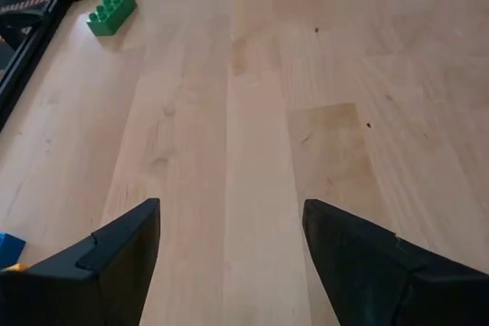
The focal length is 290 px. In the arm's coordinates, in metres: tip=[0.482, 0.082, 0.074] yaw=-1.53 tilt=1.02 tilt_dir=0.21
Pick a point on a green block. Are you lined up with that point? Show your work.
Green block: at (106, 19)
Spot straight below the gripper: (259, 275)
Offset right in the image ≈ -0.144 m
Offset up in the image ≈ 0.302 m
Image right, in the arm's axes = (cos(yaw), sin(yaw)) = (cos(-1.53), sin(-1.53)) = (0.041, -0.999)
Image up, in the arm's axes = (-sin(yaw), cos(yaw)) = (0.999, 0.041)
Move = offset right · image right + offset up · image up = -0.144 · (0.041, -0.999) + 0.302 · (0.999, 0.041) = (0.296, 0.156) m
Goal = tip + move = (0.482, 0.082) + (0.296, 0.156) = (0.778, 0.238) m
Length of the move = √(0.296² + 0.156²) = 0.335 m
Lined up (within 0.02 m)? 0.335 ≥ 0.02, so no
